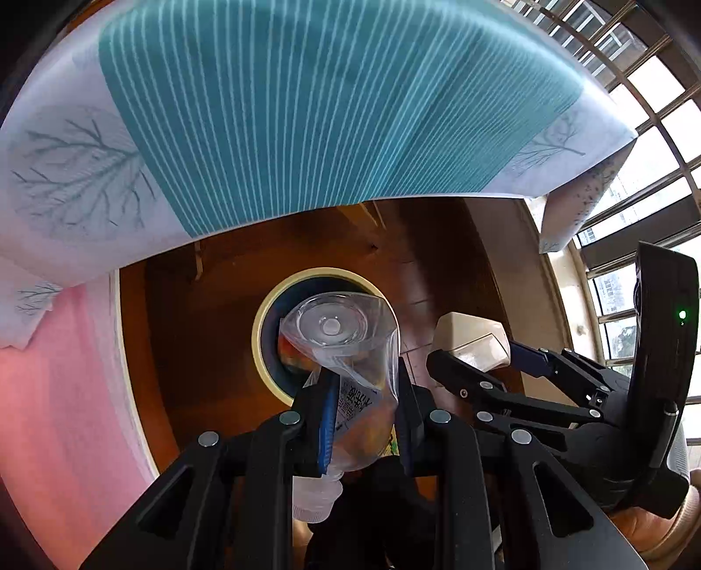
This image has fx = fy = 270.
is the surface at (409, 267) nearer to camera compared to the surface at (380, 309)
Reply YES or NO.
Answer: NO
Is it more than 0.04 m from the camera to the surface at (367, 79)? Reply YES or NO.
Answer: YES
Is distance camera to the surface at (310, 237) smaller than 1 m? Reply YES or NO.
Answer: YES
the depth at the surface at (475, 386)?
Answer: 0.104 m or so.
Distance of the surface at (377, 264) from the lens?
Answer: That's 0.728 m.
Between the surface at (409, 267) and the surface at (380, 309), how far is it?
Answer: ~0.642 m
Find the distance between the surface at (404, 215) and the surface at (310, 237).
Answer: My estimate is 0.294 m.
